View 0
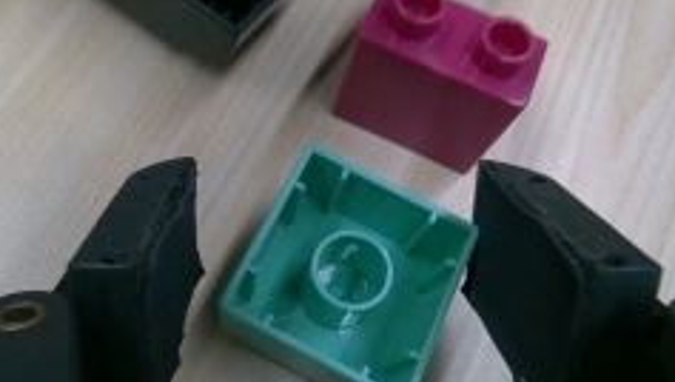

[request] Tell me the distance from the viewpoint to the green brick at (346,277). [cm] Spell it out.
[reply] Eleven centimetres.
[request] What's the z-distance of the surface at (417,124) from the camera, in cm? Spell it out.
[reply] Twelve centimetres.
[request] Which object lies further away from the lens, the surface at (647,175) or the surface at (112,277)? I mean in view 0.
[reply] The surface at (647,175).
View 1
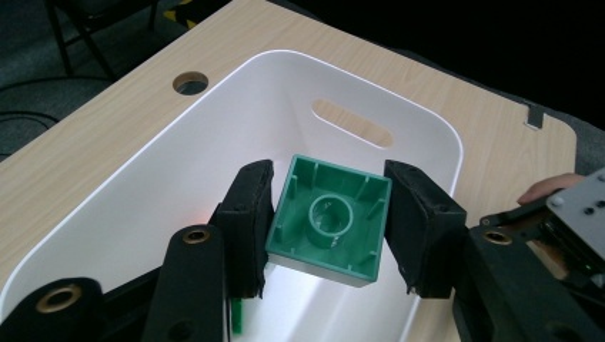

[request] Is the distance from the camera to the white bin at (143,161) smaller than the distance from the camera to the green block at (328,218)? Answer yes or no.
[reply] No.
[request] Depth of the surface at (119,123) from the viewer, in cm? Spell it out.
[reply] Thirty-nine centimetres.
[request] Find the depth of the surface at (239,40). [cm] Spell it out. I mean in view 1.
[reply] Fifty centimetres.
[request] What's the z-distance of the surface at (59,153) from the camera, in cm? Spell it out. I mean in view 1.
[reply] Thirty-six centimetres.
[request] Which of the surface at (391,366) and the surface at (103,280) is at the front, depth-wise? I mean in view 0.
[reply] The surface at (103,280).
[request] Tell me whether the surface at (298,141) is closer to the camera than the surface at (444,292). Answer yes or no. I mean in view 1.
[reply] No.
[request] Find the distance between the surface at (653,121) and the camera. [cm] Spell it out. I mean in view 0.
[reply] Fifteen centimetres.
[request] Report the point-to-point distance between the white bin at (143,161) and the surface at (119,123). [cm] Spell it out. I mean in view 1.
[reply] Twenty-four centimetres.
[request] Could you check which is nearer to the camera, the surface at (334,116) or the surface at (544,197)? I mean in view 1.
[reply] The surface at (544,197).
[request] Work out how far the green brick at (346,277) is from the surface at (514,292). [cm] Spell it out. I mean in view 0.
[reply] Three centimetres.
